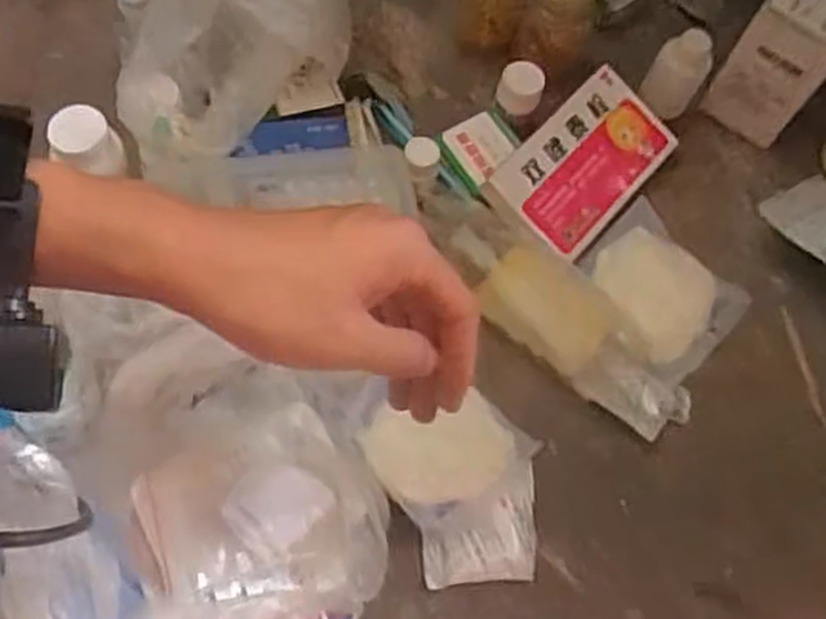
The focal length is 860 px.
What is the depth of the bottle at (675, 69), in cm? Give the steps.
Opposite edges: (706, 31), (652, 112)
Real size ~ 7.2 cm
Size in pixels = sqrt((706 - 652)**2 + (112 - 31)**2) = 97 px
Distance = focal length * real size / size in pixels = 860 * 7.2 / 97 = 63.8 cm
